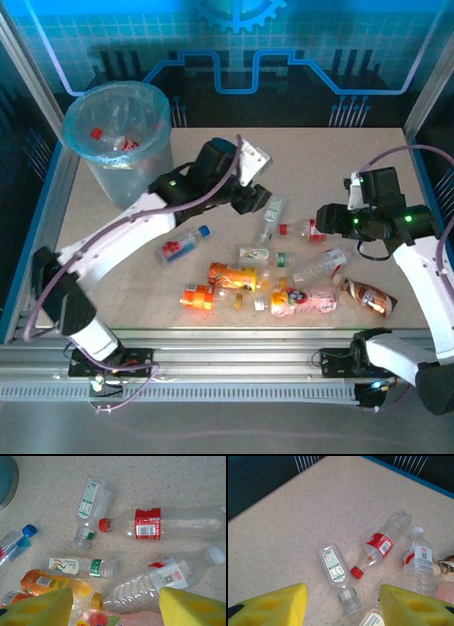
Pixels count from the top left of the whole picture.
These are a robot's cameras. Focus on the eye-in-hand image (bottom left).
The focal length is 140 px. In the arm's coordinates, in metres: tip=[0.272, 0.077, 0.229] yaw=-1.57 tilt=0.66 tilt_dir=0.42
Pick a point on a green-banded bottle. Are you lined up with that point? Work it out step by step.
Green-banded bottle: at (79, 566)
Spot straight below the gripper: (143, 572)
Offset right in the image ≈ -0.129 m
Offset up in the image ≈ 0.011 m
Image right, in the arm's axes = (cos(yaw), sin(yaw)) = (cos(-1.57), sin(-1.57)) = (0.001, -1.000)
Image up, in the arm's axes = (-sin(yaw), cos(yaw)) = (1.000, 0.001)
Move = offset right × image right + offset up × image up = -0.129 × (0.001, -1.000) + 0.011 × (1.000, 0.001) = (0.011, 0.129) m
Target = tip + move = (0.272, 0.077) + (0.011, 0.129) = (0.283, 0.206) m
Distance to move = √(0.011² + 0.129²) = 0.129 m
Lined up (within 0.02 m)? 0.129 ≥ 0.02, so no
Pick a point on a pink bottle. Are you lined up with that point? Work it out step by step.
Pink bottle: at (106, 620)
Spot straight below the gripper: (143, 572)
Offset right in the image ≈ -0.072 m
Offset up in the image ≈ -0.091 m
Image right, in the arm's axes = (cos(yaw), sin(yaw)) = (cos(-1.57), sin(-1.57)) = (0.001, -1.000)
Image up, in the arm's axes = (-sin(yaw), cos(yaw)) = (1.000, 0.001)
Move = offset right × image right + offset up × image up = -0.072 × (0.001, -1.000) + (-0.091) × (1.000, 0.001) = (-0.091, 0.072) m
Target = tip + move = (0.272, 0.077) + (-0.091, 0.072) = (0.181, 0.149) m
Distance to move = √((-0.091)² + 0.072²) = 0.116 m
Lined up (within 0.02 m)? 0.116 ≥ 0.02, so no
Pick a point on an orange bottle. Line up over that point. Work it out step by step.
Orange bottle: at (50, 584)
Spot straight below the gripper: (143, 572)
Offset right in the image ≈ -0.207 m
Offset up in the image ≈ -0.028 m
Image right, in the arm's axes = (cos(yaw), sin(yaw)) = (cos(-1.57), sin(-1.57)) = (0.001, -1.000)
Image up, in the arm's axes = (-sin(yaw), cos(yaw)) = (1.000, 0.001)
Move = offset right × image right + offset up × image up = -0.207 × (0.001, -1.000) + (-0.028) × (1.000, 0.001) = (-0.028, 0.207) m
Target = tip + move = (0.272, 0.077) + (-0.028, 0.207) = (0.244, 0.284) m
Distance to move = √((-0.028)² + 0.207²) = 0.209 m
Lined up to begin with (within 0.02 m)? 0.209 ≥ 0.02, so no
